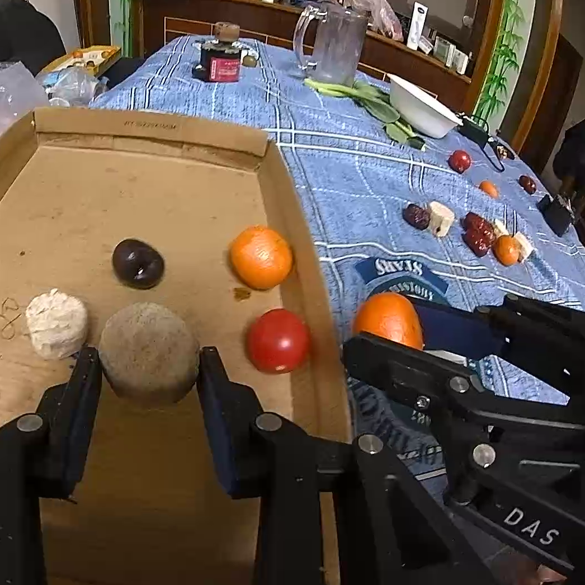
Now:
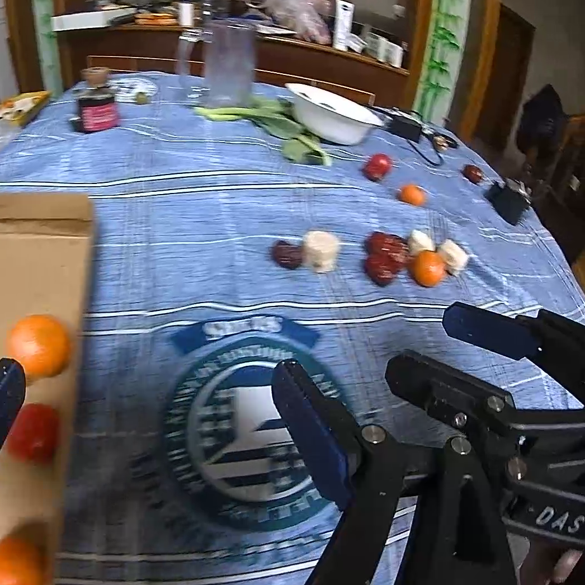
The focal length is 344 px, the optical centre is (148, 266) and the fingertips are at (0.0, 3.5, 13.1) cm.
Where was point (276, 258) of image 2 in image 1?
[408, 218]
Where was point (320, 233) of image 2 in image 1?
[438, 204]
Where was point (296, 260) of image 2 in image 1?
[425, 222]
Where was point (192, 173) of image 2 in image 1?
[330, 133]
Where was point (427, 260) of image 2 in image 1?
[507, 243]
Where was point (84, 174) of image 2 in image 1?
[234, 116]
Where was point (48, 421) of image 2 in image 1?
[298, 325]
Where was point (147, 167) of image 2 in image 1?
[291, 121]
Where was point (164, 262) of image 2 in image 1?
[327, 205]
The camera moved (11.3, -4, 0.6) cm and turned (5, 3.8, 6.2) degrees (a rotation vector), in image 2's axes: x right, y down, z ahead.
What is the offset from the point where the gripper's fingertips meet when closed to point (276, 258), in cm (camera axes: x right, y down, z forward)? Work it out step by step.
Match in image 1: (408, 218)
Lens distortion: too large to triangulate
Depth ≈ 25.5 cm
Right of the camera ≈ 10.0 cm
Down from the camera ≈ -0.6 cm
From the fingertips = (right, down, depth) - fingertips = (10.0, -0.6, 25.5) - (0.0, 3.5, 13.1) = (10.0, -4.1, 12.4) cm
Would the fingertips close on that exact spot? no
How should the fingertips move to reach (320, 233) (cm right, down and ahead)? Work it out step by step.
Match in image 1: (438, 204)
Lens distortion: too large to triangulate
Depth ≈ 25.3 cm
Right of the camera ≈ 13.9 cm
Down from the camera ≈ -2.7 cm
From the fingertips = (right, down, depth) - fingertips = (13.9, -2.7, 25.3) - (0.0, 3.5, 13.1) = (13.9, -6.2, 12.2) cm
Would the fingertips close on that exact spot? no
